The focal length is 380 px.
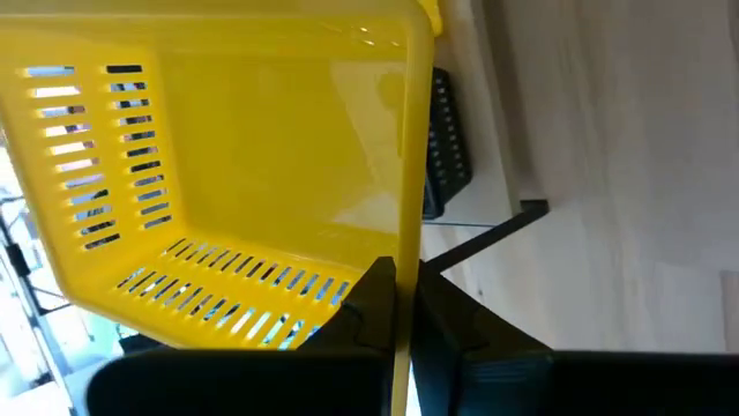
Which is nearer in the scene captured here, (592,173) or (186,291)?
(186,291)

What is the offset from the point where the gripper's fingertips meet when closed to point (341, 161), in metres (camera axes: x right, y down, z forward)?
(-0.024, -0.041, 0.054)

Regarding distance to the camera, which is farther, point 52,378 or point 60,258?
point 52,378

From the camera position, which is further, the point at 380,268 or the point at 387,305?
the point at 380,268

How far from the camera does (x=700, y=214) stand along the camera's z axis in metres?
0.222

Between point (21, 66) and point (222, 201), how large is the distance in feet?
0.305

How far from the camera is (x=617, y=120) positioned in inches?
9.54

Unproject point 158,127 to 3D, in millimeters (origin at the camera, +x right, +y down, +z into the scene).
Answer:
(-110, -43, 191)

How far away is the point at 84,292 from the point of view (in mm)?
170

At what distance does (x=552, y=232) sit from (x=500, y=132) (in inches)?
3.90

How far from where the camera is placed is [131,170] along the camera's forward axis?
186mm

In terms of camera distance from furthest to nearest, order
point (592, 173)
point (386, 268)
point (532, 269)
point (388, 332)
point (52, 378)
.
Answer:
point (52, 378)
point (532, 269)
point (592, 173)
point (386, 268)
point (388, 332)

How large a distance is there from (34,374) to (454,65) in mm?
3302

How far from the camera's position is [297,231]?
187 mm

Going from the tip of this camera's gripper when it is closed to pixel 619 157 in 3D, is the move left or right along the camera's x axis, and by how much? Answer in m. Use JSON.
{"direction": "right", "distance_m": 0.155}

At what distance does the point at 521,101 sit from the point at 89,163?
11.16 inches

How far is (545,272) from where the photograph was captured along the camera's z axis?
32.2cm

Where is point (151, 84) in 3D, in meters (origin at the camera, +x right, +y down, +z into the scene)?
(-0.109, -0.062, 0.183)

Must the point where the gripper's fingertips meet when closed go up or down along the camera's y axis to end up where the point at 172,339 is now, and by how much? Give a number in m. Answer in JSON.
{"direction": "down", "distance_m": 0.033}

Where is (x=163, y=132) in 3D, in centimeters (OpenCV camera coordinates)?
(-10.8, -4.1, 19.3)

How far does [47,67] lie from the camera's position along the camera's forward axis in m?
0.151

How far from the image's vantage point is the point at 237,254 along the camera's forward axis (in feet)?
0.643

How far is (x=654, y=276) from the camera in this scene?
0.830ft

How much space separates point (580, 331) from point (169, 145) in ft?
1.094

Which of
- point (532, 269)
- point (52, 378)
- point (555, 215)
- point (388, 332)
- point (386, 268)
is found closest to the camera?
point (388, 332)

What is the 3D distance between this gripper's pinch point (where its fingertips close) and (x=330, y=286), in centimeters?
7.4
